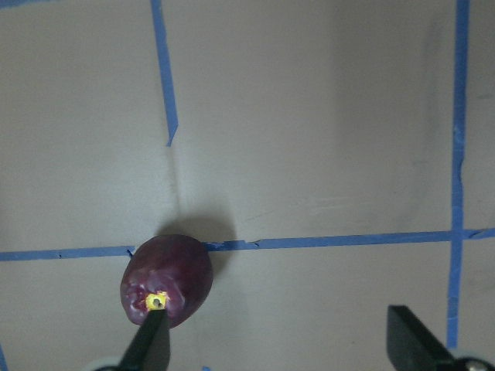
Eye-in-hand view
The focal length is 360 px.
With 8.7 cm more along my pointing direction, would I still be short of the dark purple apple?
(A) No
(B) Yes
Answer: (B) Yes
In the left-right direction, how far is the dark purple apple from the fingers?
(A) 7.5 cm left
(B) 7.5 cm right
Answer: (A) 7.5 cm left
